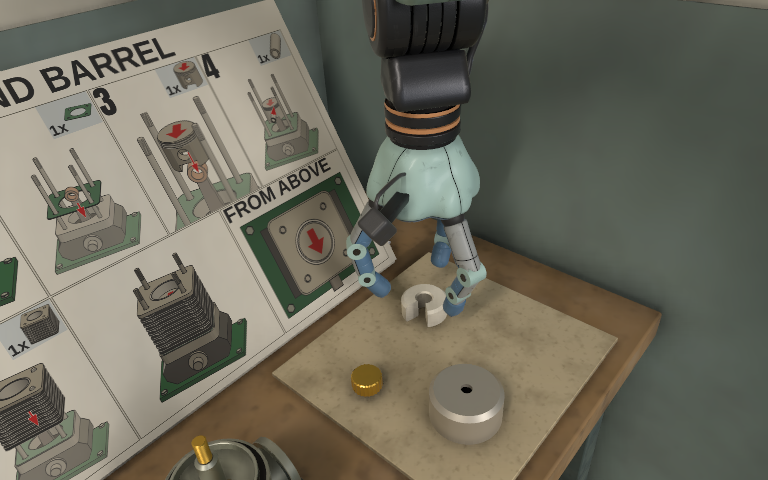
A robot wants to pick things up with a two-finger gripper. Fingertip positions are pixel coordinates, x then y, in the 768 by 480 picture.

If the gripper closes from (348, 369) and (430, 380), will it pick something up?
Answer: No

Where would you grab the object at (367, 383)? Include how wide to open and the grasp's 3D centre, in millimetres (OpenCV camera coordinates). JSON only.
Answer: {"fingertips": [[339, 389], [394, 382]], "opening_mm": 47, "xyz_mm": [-14, 125, 490]}

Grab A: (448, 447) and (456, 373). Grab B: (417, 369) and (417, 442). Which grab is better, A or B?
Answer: A

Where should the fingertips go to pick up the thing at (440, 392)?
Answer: [[416, 405], [516, 414]]

